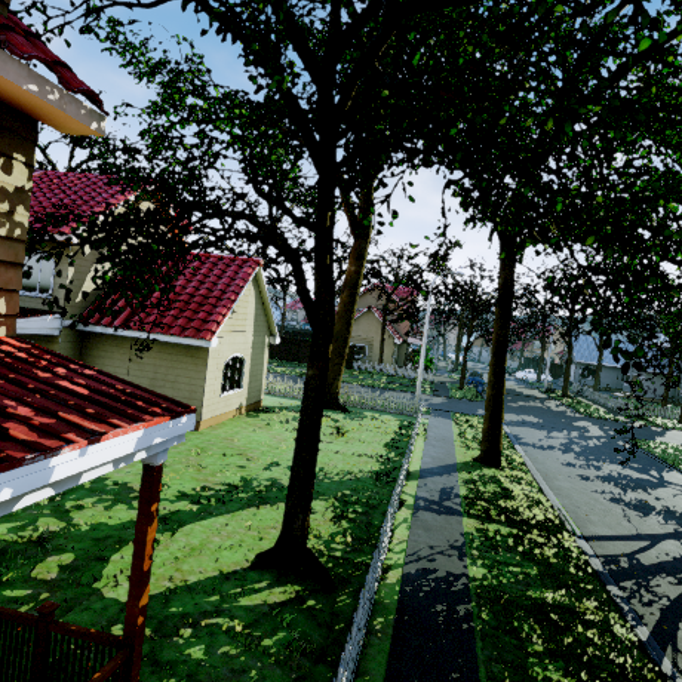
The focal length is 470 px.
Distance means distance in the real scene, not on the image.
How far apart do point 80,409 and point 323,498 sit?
30.3 ft

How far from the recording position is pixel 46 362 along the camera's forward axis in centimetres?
451

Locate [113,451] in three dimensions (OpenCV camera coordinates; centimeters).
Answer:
(-160, 78, 346)

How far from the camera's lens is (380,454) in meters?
17.0

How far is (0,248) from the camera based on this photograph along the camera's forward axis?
4.66 meters

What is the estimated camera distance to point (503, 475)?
54.1 ft

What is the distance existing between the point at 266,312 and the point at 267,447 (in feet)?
24.9

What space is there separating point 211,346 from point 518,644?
12677mm

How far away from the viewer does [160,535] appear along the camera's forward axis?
933cm

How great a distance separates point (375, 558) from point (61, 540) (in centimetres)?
566

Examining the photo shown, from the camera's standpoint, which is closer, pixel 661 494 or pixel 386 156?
pixel 386 156

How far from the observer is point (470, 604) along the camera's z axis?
8185 millimetres

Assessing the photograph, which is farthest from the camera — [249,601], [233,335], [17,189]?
[233,335]

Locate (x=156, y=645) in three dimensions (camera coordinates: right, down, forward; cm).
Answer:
(-237, 394, 636)

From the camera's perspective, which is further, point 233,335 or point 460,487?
point 233,335

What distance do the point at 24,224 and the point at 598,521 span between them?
48.2 ft

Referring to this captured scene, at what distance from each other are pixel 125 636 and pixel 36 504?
7.16m

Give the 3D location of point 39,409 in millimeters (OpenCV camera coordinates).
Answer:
(-2101, 478, 3441)

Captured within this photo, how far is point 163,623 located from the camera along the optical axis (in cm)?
680

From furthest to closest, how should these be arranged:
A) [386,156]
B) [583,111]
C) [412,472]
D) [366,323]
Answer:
[366,323]
[412,472]
[386,156]
[583,111]

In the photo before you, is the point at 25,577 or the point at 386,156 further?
the point at 386,156

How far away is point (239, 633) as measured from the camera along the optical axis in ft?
21.8

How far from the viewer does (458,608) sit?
316 inches
